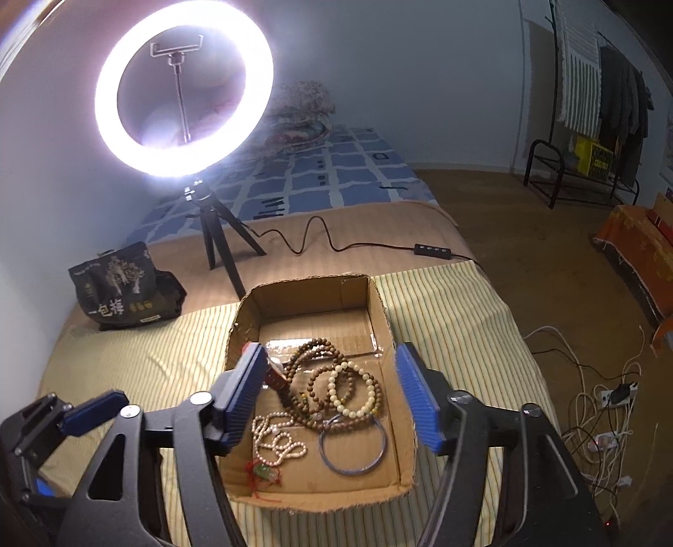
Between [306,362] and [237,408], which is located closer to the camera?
[237,408]

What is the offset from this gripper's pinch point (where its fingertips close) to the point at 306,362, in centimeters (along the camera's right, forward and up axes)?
(-3.3, 18.6, -6.8)

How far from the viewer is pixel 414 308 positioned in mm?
356

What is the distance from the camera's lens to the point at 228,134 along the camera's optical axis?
29.2 cm

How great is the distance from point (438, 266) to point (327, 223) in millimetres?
257

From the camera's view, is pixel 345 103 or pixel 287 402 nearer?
pixel 287 402

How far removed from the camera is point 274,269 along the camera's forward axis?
1.529ft

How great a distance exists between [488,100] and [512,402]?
1.874 m

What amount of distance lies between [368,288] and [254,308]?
0.517 ft

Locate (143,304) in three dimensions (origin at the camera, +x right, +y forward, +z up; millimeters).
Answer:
(-319, 354, -42)

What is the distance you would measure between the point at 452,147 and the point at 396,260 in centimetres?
153.6

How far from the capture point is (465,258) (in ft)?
1.423

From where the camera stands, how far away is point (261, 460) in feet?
0.719

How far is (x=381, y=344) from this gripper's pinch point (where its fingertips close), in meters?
0.181

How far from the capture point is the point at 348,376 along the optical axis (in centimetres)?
28.7

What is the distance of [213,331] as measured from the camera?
0.367 metres

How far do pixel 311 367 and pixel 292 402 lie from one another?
0.053 meters

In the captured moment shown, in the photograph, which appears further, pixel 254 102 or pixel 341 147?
pixel 341 147

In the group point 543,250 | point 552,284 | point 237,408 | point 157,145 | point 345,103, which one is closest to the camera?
point 237,408

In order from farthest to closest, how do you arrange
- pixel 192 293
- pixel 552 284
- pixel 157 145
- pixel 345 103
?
pixel 345 103 > pixel 552 284 > pixel 192 293 > pixel 157 145

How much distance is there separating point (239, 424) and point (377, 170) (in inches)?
33.95

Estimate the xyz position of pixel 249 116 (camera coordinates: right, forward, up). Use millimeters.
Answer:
(-108, 281, 215)

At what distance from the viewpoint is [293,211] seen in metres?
0.638

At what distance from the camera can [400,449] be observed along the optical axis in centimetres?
21.0

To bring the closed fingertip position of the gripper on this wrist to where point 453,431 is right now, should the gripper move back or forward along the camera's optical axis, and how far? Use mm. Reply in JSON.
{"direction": "back", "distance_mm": 66}

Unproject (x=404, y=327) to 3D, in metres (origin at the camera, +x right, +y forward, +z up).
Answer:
(0.099, 0.336, -0.065)

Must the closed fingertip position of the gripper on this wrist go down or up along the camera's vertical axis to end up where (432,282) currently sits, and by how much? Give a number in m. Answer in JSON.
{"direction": "up", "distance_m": 0.032}
